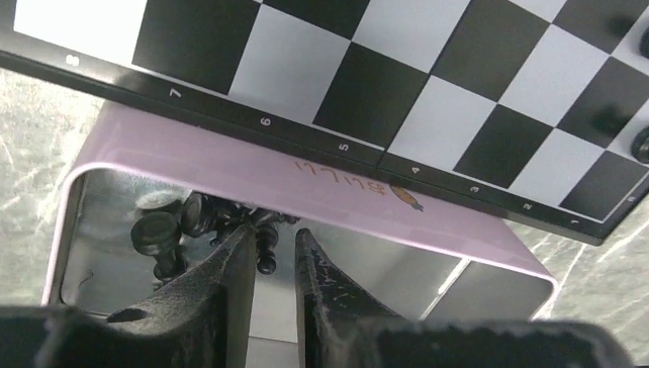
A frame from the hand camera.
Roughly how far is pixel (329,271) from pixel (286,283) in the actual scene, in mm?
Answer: 119
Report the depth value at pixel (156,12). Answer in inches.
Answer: 4.9
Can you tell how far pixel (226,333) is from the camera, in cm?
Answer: 8.7
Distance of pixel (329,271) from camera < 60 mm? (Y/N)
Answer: N.
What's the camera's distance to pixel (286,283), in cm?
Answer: 21.6
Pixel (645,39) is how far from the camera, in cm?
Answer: 16.9
